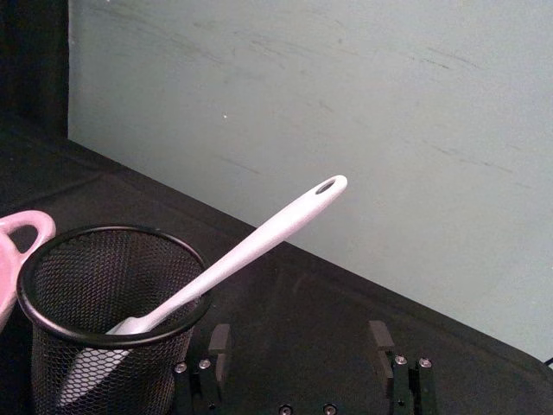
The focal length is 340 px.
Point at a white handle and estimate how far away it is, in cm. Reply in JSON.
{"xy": [295, 216], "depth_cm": 15.9}
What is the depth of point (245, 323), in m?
0.31
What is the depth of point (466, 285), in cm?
72.9
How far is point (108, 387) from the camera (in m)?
0.16
